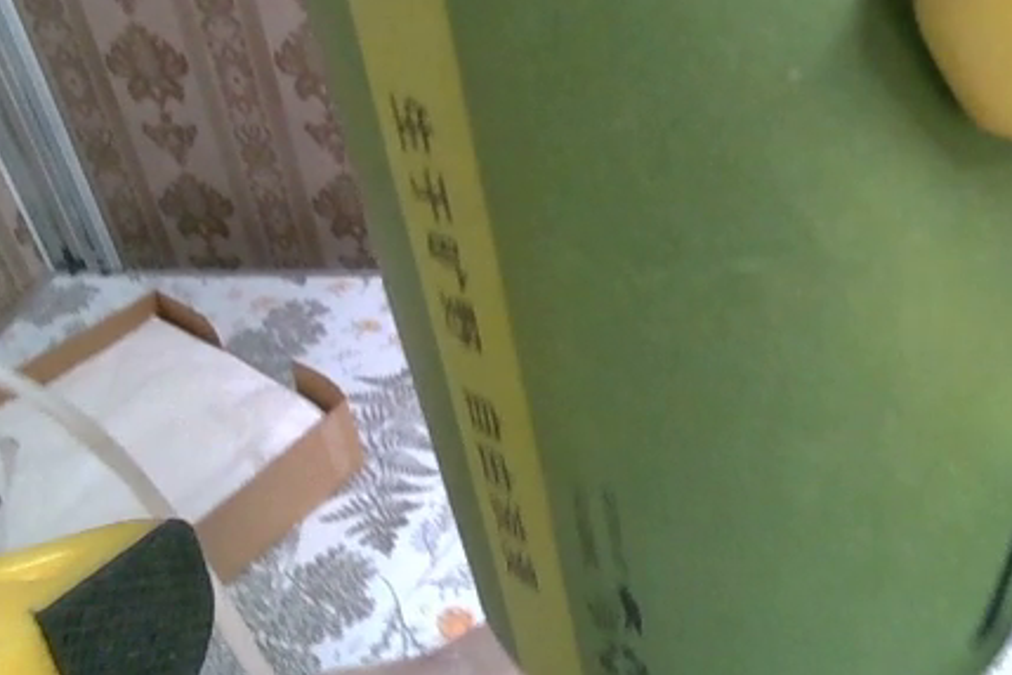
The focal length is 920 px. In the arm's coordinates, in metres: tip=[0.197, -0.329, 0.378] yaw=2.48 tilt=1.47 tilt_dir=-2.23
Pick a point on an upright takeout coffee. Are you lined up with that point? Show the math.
Upright takeout coffee: at (699, 317)
Spot straight below the gripper: (653, 559)
Offset right in the image ≈ 0.005 m
Offset up in the image ≈ -0.008 m (measured in the arm's xy plane; from this camera angle, the point appears above the landing spot)
Image right, in the arm's axes = (cos(yaw), sin(yaw)) = (cos(2.48), sin(2.48)) = (-0.789, 0.614)
Image up, in the arm's axes = (-sin(yaw), cos(yaw)) = (-0.614, -0.789)
Move = offset right · image right + offset up · image up = 0.005 · (-0.789, 0.614) + (-0.008) · (-0.614, -0.789) = (0.001, 0.009) m
New position = tip + move = (0.197, -0.329) + (0.001, 0.009) = (0.198, -0.320) m
Length of the move = √(0.001² + 0.009²) = 0.009 m
Lined up (within 0.02 m)? 0.009 < 0.02, so yes
